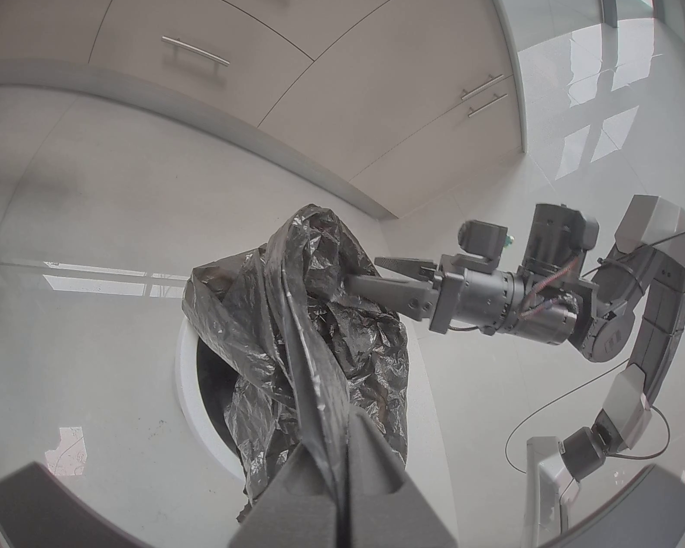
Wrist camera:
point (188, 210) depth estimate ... 407 millimetres
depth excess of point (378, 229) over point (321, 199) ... 310 millimetres
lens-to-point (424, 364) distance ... 895 millimetres
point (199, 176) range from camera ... 459 millimetres
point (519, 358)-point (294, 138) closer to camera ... Point (294, 138)
